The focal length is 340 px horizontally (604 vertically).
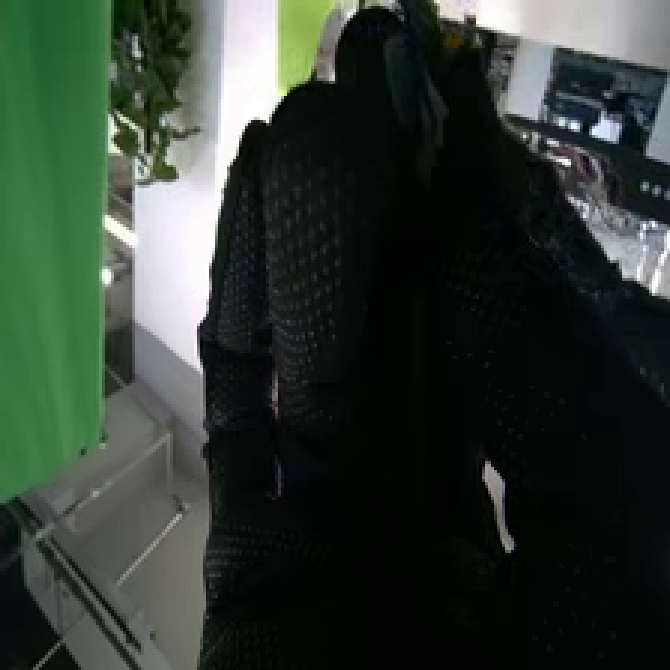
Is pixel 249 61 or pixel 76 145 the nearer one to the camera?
pixel 76 145

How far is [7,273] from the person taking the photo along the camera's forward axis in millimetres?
996

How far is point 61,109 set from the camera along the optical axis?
3.397 ft

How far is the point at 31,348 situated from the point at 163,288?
1.80 meters

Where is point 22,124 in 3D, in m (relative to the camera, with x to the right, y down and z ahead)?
(-0.905, -0.337, 0.963)

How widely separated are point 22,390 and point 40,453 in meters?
0.15

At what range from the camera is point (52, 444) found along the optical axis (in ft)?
3.91

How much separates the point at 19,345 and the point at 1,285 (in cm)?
11.9

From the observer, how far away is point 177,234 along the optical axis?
2714mm

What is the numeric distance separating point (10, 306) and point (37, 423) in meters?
0.25

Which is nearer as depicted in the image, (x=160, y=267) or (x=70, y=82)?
(x=70, y=82)

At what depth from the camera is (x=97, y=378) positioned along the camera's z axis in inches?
50.17

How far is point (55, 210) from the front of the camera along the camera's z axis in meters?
1.07

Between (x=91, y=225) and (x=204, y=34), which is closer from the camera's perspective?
(x=91, y=225)

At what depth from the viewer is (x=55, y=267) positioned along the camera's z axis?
109.5 cm

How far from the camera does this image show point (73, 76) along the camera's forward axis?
41.26 inches

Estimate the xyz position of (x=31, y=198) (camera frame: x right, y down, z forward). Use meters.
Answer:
(-0.925, -0.227, 1.010)

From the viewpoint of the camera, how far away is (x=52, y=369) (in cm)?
114.3

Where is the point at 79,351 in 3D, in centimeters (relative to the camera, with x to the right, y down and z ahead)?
(-93.1, 3.7, 120.3)

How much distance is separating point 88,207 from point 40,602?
67.31 inches

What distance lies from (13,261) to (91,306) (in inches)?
9.06
